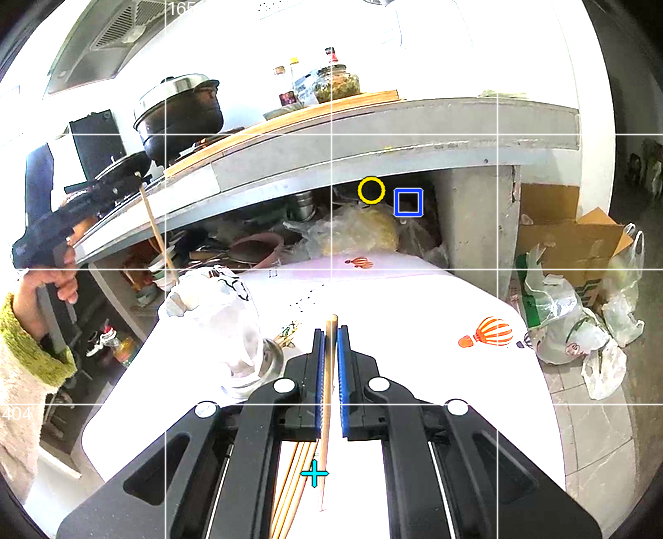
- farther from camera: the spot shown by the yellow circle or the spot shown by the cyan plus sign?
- The spot shown by the yellow circle is the farther one.
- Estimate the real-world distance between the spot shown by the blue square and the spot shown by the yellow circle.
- ~0.110 meters
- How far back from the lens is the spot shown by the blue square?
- 0.667 meters from the camera.
